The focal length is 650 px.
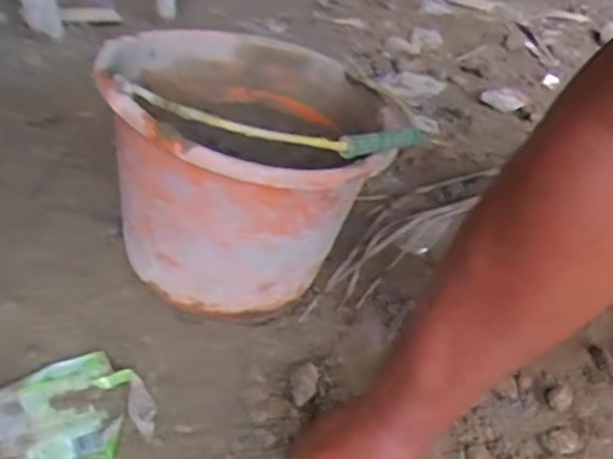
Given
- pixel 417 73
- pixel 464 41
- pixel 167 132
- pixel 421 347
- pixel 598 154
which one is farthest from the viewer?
pixel 464 41

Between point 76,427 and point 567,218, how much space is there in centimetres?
45.4

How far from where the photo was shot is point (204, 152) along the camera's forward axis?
49.3 centimetres

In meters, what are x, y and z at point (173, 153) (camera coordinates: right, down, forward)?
(-0.105, -0.060, 0.511)

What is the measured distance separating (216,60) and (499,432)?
50.3 centimetres

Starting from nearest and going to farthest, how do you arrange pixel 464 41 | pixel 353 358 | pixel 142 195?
pixel 142 195 < pixel 353 358 < pixel 464 41

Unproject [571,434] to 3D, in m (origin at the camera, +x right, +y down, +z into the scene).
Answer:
(0.258, 0.199, 0.628)

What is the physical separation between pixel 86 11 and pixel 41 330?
3.248 feet

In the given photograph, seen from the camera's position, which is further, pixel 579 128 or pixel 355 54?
pixel 355 54

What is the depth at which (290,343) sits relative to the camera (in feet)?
2.160

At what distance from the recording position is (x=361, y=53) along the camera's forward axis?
1.409 meters

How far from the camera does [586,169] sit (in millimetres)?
312

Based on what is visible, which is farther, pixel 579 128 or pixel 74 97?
pixel 74 97

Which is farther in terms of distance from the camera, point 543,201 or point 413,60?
point 413,60

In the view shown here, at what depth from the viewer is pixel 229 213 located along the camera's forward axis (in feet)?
1.789

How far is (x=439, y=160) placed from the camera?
3.324ft

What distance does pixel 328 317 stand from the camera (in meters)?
0.692

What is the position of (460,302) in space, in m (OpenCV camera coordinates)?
(0.090, 0.043, 0.377)

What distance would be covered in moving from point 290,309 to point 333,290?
0.063 m

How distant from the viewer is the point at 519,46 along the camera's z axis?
1.539m

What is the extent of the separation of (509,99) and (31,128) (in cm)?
87.1

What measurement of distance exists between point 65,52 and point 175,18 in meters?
0.452

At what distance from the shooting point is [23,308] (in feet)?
2.125
